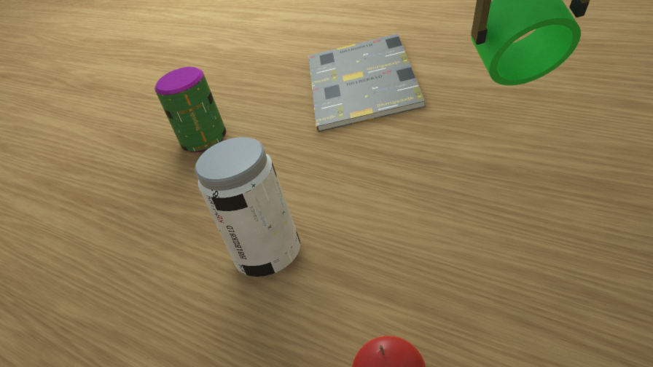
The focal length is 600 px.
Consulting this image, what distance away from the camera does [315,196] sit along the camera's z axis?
2.522 feet

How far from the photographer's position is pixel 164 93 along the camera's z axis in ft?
2.80

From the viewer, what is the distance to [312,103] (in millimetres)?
954

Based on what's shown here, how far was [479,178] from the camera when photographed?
725 millimetres

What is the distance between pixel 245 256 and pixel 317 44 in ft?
1.88

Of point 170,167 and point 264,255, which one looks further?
point 170,167

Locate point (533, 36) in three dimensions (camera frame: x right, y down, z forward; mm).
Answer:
(218, -155, 636)

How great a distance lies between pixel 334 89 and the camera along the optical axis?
95.0 cm

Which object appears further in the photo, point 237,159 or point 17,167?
point 17,167

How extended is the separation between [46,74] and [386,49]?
30.16 inches

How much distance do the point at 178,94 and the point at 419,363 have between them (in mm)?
531

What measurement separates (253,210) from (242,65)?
0.57 meters

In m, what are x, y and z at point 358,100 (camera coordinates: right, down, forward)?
(0.048, -0.124, 0.907)

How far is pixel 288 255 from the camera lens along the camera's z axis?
26.40 inches

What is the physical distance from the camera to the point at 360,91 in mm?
927

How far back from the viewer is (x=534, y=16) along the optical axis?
552 mm

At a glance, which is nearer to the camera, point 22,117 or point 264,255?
point 264,255
